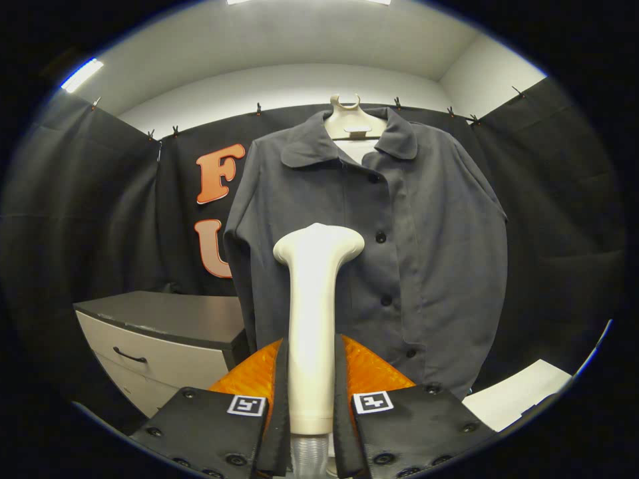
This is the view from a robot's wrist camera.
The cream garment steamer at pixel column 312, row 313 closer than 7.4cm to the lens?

No.

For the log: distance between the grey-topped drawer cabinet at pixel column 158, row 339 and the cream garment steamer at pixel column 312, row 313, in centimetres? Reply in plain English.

Measured in 3D, the distance from the grey-topped drawer cabinet at pixel column 158, row 339 to the cream garment steamer at pixel column 312, row 313 is 36.1cm.

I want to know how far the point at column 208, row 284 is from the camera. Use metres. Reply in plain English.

The depth of the point at column 208, row 284 is 1.053m.

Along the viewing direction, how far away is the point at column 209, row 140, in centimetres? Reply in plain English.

The point at column 209, row 140 is at a depth of 108.7cm.

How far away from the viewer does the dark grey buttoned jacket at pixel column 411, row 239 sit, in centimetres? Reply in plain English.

Looking through the camera, the dark grey buttoned jacket at pixel column 411, row 239 is about 30.4cm away.

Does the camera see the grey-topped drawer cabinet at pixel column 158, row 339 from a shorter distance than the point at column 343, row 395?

No.

